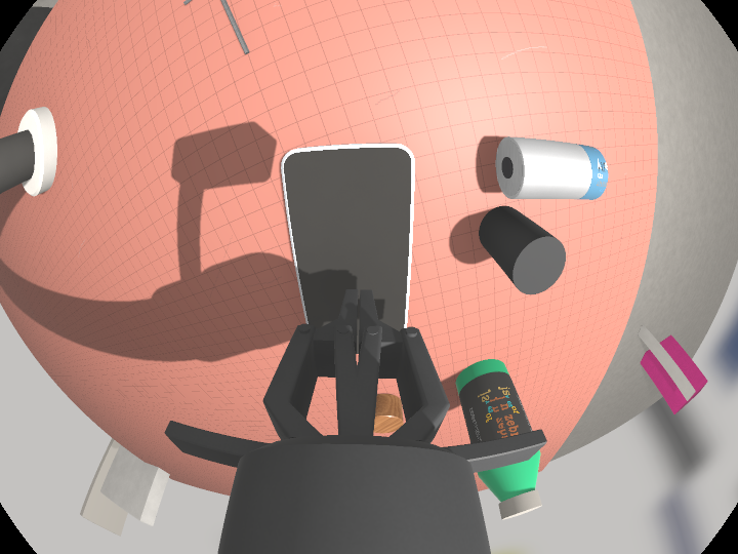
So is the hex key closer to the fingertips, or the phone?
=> the phone
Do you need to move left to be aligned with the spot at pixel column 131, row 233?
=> yep
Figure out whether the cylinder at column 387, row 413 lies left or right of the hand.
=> right
